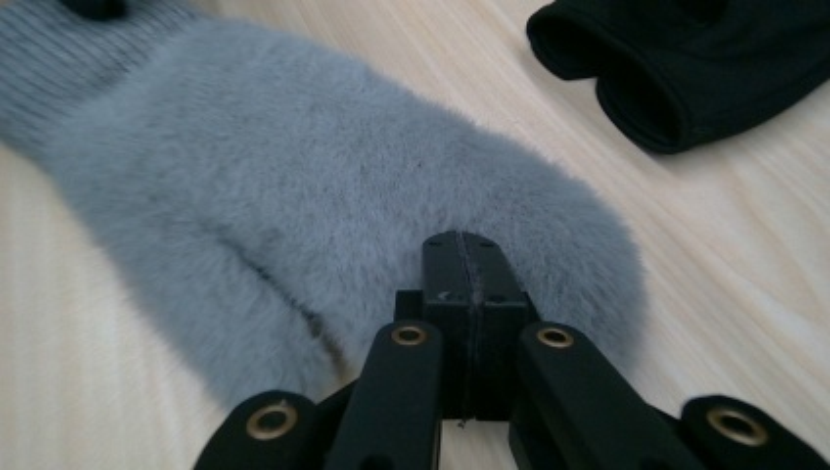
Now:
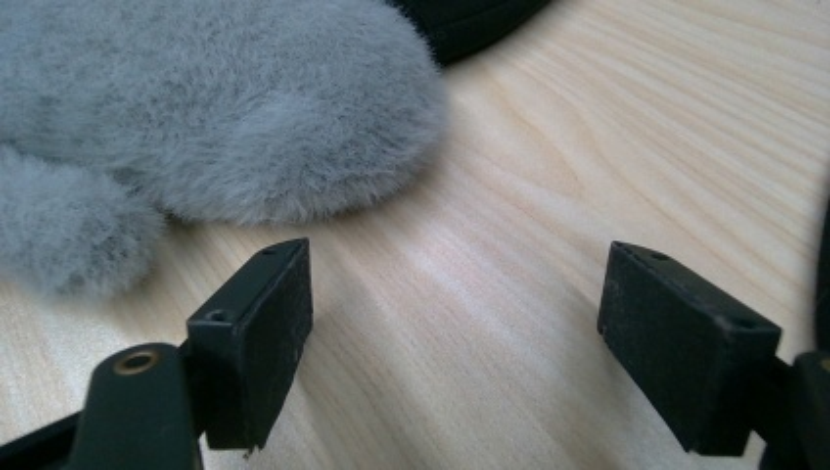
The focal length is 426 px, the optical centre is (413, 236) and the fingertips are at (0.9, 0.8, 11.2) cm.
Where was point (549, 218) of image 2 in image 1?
[783, 336]
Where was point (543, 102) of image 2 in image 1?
[784, 207]
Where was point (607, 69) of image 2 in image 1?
out of view
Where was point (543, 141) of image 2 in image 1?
[781, 251]
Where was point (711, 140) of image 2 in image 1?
out of view
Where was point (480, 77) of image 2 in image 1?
[718, 166]
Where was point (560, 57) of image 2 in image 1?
[807, 158]
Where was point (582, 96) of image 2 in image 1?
[829, 209]
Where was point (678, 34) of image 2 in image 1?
out of view
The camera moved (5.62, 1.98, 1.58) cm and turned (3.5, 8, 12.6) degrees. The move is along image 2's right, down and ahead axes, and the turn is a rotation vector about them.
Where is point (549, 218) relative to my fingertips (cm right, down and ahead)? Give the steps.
Same point in image 1: (783, 336)
Lens distortion: small
Without the rotation = (783, 336) rotated by (-3.5, -8, -12.6) degrees = (706, 282)
Disparity in x = 706 - 549 = 157 px
Pixels from centre = 706 - 413 = 293 px
Depth = (focal length * move right - pixels from centre * move ahead) / disparity = (426 * 5.62 - 293 * 1.58) / 157 = (2394.12 - 462.94) / 157 = 1931.18 / 157 = 12.3 cm
Right of the camera = (x - centre x) * depth / focal length = (549 - 413) * 12.3 / 426 = 3.9 cm
Down from the camera = (y - centre y) * depth / focal length = (218 - 236) * 12.3 / 426 = -0.5 cm
Offset = (right, down, depth) - fingertips = (3.9, -0.5, 12.3) - (0.9, 0.8, 11.2) = (3.0, -1.3, 1.1) cm
Between the fingers? maybe
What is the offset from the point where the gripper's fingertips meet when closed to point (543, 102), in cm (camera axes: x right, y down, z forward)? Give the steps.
Same point in image 1: (784, 207)
Lens distortion: small
Without the rotation = (784, 207) rotated by (-3.5, -8, -12.6) degrees = (678, 169)
Disparity in x = 678 - 543 = 135 px
Pixels from centre = 678 - 413 = 265 px
Depth = (focal length * move right - pixels from centre * move ahead) / disparity = (426 * 5.62 - 265 * 1.58) / 135 = (2394.12 - 418.7) / 135 = 1975.42 / 135 = 14.6 cm
Right of the camera = (x - centre x) * depth / focal length = (543 - 413) * 14.6 / 426 = 4.5 cm
Down from the camera = (y - centre y) * depth / focal length = (102 - 236) * 14.6 / 426 = -4.6 cm
Offset = (right, down, depth) - fingertips = (4.5, -4.6, 14.6) - (0.9, 0.8, 11.2) = (3.6, -5.4, 3.4) cm
Between the fingers? no
